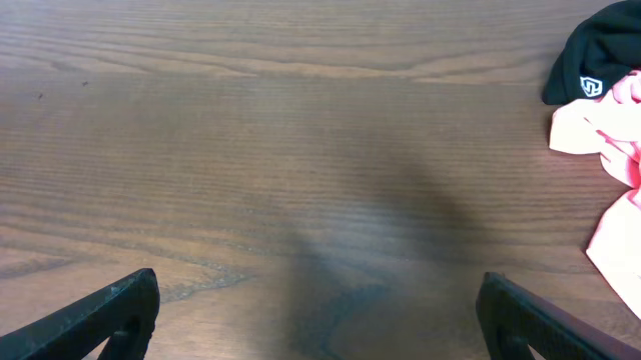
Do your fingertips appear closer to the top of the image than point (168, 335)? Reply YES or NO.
YES
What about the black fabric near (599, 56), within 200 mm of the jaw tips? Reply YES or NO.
NO
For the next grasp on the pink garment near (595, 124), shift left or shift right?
right
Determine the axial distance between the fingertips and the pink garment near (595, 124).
~6.0 in
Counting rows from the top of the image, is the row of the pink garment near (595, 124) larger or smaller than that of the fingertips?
smaller
